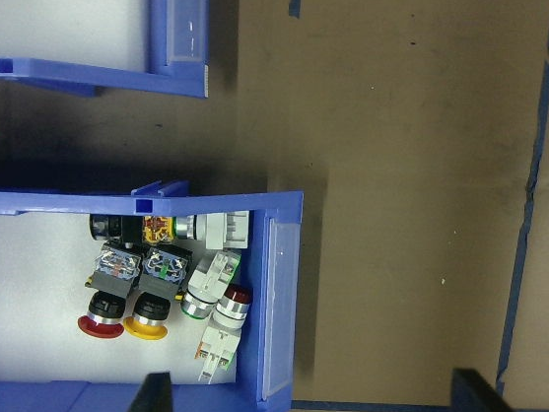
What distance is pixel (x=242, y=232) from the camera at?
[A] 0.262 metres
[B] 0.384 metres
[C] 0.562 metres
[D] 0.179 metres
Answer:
B
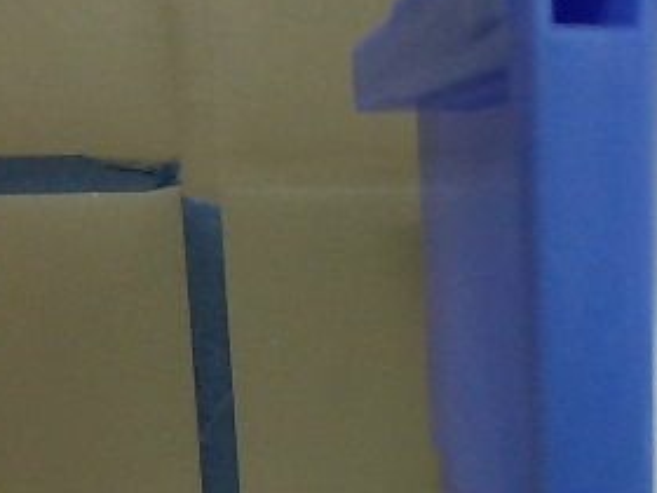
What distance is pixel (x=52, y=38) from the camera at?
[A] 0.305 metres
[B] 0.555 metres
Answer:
A
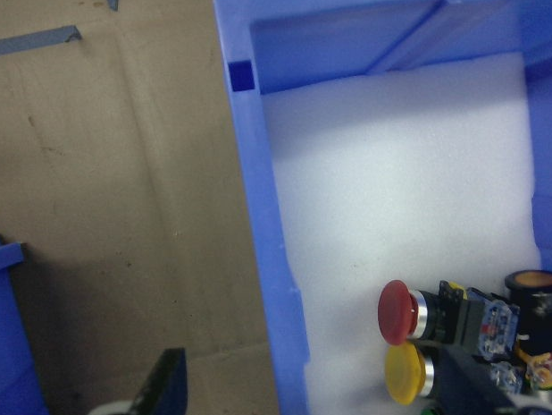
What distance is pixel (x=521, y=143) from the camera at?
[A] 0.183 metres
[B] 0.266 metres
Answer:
B
